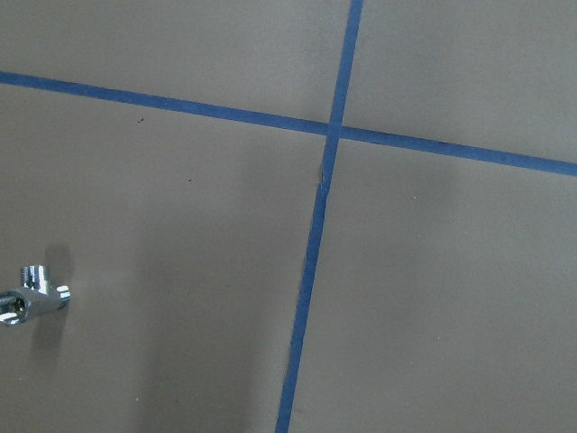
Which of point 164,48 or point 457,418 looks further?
point 164,48

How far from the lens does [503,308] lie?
33.2cm

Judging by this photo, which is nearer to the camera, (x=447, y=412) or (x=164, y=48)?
(x=447, y=412)

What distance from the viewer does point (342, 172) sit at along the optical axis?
1.119 ft

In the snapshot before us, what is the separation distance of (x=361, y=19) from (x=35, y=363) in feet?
1.284

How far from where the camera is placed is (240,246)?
1.116 ft

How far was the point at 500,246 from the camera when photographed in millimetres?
334

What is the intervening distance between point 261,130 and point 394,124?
4.32 inches

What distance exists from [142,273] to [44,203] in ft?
0.334

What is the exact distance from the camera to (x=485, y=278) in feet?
1.093

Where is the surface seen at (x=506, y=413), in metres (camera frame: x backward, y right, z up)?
(-0.327, 0.171, -0.156)

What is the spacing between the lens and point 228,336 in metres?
0.337

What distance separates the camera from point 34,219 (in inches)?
13.63

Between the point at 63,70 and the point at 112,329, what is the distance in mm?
221

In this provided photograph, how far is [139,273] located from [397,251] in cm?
21.1

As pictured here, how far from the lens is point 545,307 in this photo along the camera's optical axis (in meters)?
0.331

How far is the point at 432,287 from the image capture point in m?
0.334

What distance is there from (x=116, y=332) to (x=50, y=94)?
0.680 ft

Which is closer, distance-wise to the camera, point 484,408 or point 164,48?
point 484,408

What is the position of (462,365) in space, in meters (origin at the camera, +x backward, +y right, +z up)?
(-0.330, 0.137, -0.119)

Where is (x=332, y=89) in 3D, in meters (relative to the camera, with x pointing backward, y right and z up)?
(-0.345, 0.035, 0.104)
